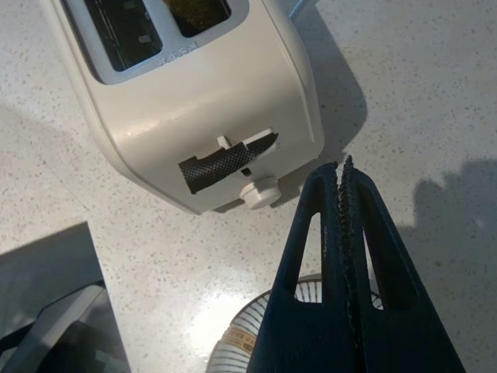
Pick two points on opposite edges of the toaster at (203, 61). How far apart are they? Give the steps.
True span ≈ 12.2 cm
Edges: (82, 109), (292, 26)
Span in pixels = √((292 − 82)² + (109 − 26)²) = 226 px
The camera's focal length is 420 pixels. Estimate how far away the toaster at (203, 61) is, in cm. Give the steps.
Distance = focal length × true span ÷ span in pixels = 420 × 12.2 ÷ 226 = 22.7 cm
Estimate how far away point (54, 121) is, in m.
0.399
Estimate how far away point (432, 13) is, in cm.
40.3
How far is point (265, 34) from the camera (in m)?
0.227
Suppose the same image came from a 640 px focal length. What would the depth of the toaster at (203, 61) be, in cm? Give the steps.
Distance = focal length × true span ÷ span in pixels = 640 × 12.2 ÷ 226 = 34.5 cm
